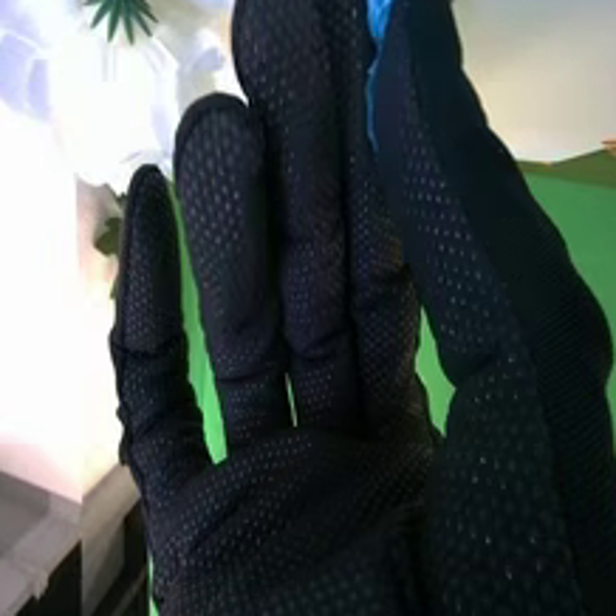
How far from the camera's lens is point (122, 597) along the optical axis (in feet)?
11.36

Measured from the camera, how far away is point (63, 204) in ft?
8.91

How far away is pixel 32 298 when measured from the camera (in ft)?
9.29

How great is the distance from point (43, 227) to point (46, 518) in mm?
1550

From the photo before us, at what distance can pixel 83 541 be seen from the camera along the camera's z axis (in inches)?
121.38

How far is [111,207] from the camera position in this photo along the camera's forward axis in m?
3.03

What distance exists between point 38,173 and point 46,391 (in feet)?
3.60

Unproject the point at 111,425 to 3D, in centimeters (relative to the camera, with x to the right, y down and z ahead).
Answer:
(-201.7, 67.9, 330.1)

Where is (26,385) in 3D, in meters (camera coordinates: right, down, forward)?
(-2.566, 0.400, 2.942)

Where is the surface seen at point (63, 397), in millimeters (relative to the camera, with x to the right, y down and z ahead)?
(-2226, 457, 2929)

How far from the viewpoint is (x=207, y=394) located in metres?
0.91

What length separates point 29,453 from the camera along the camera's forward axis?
9.899ft

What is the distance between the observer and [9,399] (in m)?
2.97

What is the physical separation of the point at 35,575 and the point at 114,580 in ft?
3.01

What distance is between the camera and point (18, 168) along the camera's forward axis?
8.814 ft

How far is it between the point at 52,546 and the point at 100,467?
49.4 cm
